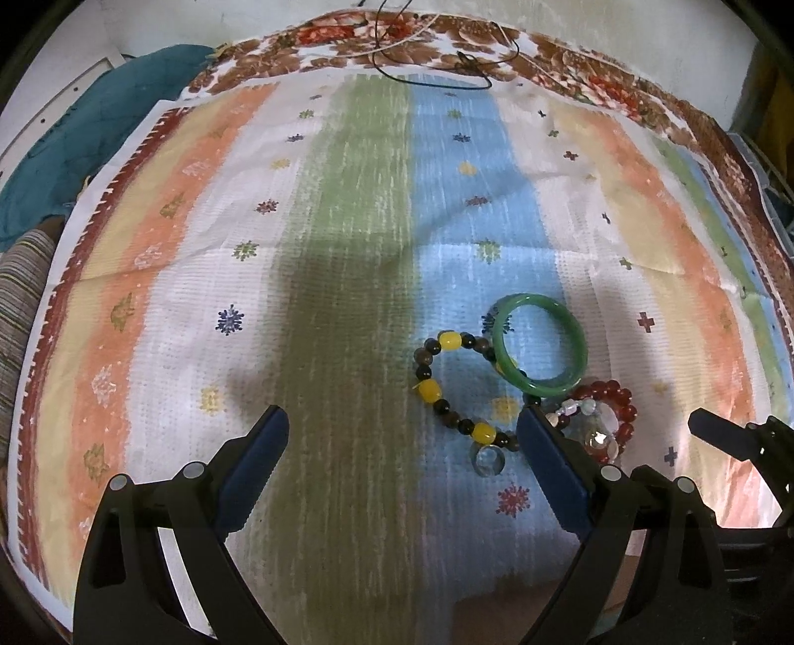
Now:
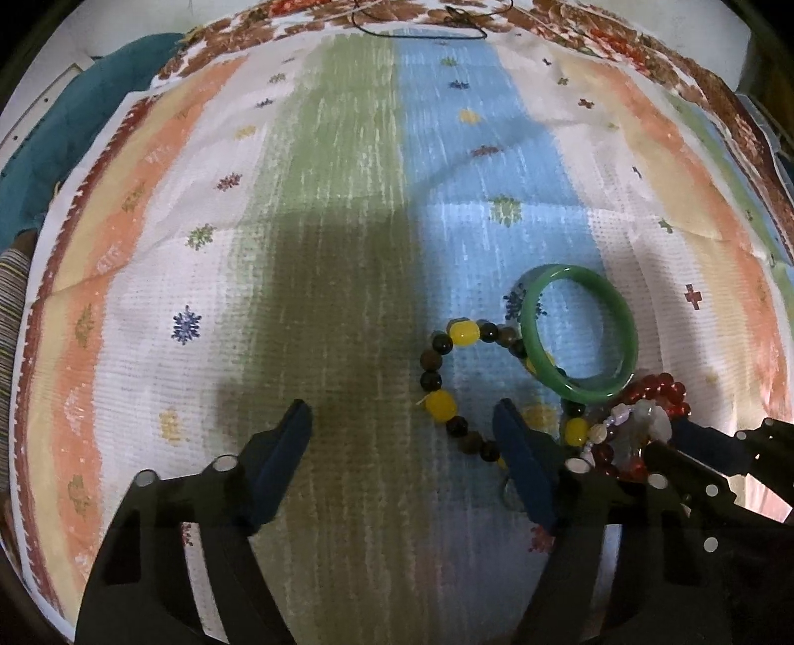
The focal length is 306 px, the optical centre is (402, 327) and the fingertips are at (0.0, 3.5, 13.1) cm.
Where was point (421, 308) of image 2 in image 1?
[419, 321]
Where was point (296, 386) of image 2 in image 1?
[323, 369]
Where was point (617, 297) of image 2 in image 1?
[572, 320]
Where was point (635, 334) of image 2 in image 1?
[586, 349]
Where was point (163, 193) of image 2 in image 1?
[204, 207]
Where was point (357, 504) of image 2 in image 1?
[363, 463]
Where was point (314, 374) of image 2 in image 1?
[338, 362]
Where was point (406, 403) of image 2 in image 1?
[404, 388]
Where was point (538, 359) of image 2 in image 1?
[504, 363]
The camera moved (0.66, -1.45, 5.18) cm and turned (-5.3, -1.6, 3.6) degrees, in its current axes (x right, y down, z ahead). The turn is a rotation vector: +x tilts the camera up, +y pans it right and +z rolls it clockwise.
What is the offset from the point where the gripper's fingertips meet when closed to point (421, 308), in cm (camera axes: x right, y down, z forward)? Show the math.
In image 1: (419, 321)
Lens distortion: small
Corrected for the turn = (419, 321) rotated by (5.3, 1.6, -3.6) degrees = (426, 291)
Parallax in y = 291 - 308 = -17 px
Pixels from centre = 291 - 327 = -36 px
Depth = (focal length · move down - pixels from centre · move ahead) / parallax = (306 · (-1.45) - (-36) · 5.18) / (-17) = (-443.7 - (-186.48)) / (-17) = -257.22 / (-17) = 15.1 cm
Right of the camera = (x - centre x) · depth / focal length = (421 - 402) · 15.1 / 306 = 0.9 cm
Down from the camera = (y - centre y) · depth / focal length = (308 - 327) · 15.1 / 306 = -0.9 cm
Offset = (right, down, depth) - fingertips = (0.9, -0.9, 15.1) - (0.0, 3.5, 13.1) = (0.9, -4.4, 2.0) cm
If I closed now, would that point be between the fingertips? no
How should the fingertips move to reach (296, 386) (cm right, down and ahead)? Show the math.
In image 1: (323, 369)
Lens distortion: small
Corrected for the turn = (323, 369) rotated by (5.3, 1.6, -3.6) degrees = (335, 345)
Parallax in y = 345 - 386 = -41 px
Pixels from centre = 345 - 327 = 18 px
Depth = (focal length · move down - pixels from centre · move ahead) / parallax = (306 · (-1.45) - 18 · 5.18) / (-41) = (-443.7 - 93.24) / (-41) = -536.94 / (-41) = 13.1 cm
Right of the camera ≈ -4.8 cm
Down from the camera ≈ 2.7 cm
Offset = (right, down, depth) - fingertips = (-4.8, 2.7, 13.1) - (0.0, 3.5, 13.1) = (-4.8, -0.8, 0.0) cm
If I closed now, would that point be between the fingertips? maybe
